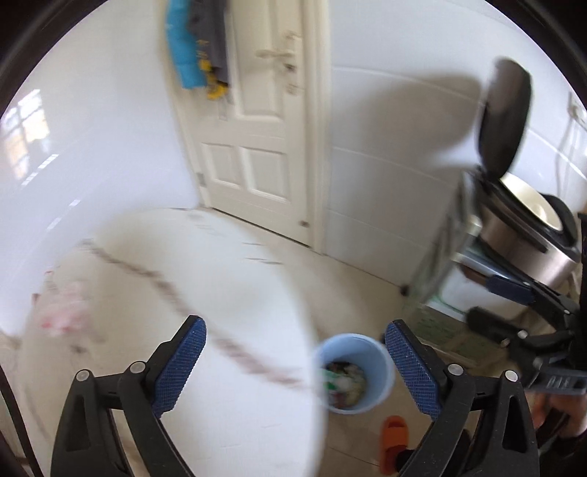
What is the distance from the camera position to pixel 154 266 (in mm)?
250

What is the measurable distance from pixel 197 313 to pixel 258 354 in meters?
0.074

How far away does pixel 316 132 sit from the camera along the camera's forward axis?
70.9 cm

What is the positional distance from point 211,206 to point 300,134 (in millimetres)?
1013

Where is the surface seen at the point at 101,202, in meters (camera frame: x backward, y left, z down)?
(-0.918, 1.078, -0.301)

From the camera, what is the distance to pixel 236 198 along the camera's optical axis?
1.302 meters

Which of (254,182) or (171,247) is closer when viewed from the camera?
(171,247)

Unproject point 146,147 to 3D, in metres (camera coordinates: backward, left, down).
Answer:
(-1.033, 0.873, -0.638)

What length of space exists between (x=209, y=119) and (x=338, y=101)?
0.709m

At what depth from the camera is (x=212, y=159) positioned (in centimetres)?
117.9

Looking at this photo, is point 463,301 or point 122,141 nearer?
point 463,301

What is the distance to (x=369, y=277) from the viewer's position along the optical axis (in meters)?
1.093

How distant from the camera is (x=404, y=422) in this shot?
63.1 centimetres

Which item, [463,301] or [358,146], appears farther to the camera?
[358,146]

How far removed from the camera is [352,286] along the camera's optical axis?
106.5cm

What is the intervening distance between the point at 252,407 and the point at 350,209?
0.830m

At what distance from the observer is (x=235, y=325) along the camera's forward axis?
0.643 ft
